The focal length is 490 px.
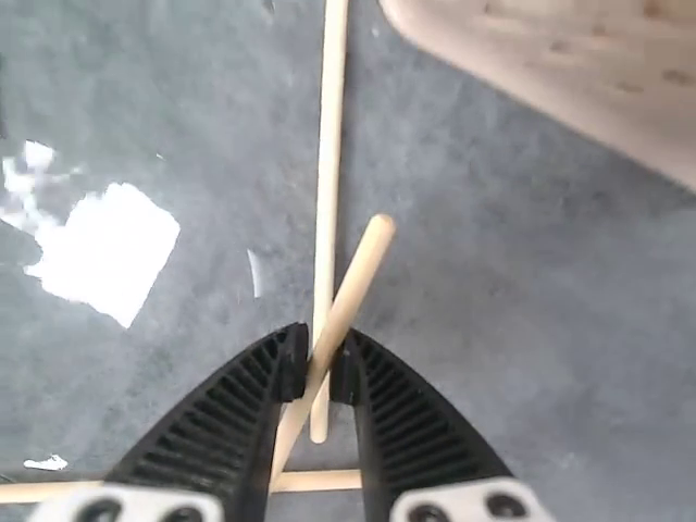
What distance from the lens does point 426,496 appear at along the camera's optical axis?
0.243 ft

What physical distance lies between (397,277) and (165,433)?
8.0 cm

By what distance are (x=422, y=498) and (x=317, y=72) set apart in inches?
4.24

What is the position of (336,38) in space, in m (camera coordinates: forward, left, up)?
(0.130, 0.006, 0.059)

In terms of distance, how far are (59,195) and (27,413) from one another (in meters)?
0.071

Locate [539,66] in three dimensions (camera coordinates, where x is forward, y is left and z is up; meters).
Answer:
(0.115, -0.042, 0.046)

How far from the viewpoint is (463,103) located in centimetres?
13.7

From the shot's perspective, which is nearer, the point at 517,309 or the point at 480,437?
the point at 480,437

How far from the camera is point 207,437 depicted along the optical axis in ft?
0.293

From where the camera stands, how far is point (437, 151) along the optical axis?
14.0cm

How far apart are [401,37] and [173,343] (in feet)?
0.364

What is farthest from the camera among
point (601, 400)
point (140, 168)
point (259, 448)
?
point (601, 400)

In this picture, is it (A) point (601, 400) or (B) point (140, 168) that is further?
(A) point (601, 400)

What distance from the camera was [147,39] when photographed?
0.428ft

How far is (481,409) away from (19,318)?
14.5cm

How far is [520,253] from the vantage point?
0.484 feet

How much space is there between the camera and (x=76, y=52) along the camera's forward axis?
131 mm

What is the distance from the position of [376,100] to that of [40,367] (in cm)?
12.9

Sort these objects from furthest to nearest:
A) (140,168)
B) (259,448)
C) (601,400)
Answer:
(601,400), (140,168), (259,448)

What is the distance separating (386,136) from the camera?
138 mm

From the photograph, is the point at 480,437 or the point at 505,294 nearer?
the point at 480,437

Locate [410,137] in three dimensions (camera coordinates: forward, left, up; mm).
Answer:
(139, -15, 35)

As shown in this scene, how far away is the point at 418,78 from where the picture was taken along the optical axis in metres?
0.135
